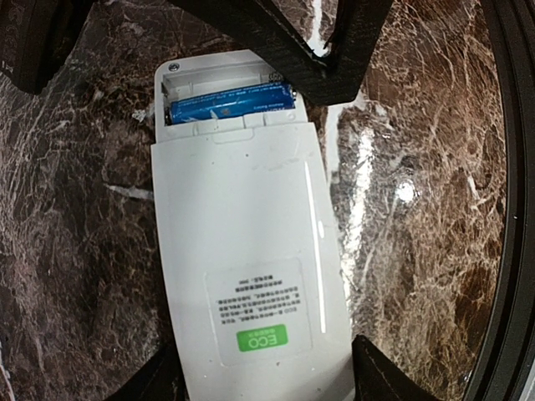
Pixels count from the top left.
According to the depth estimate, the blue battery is 3.6 in from the camera.
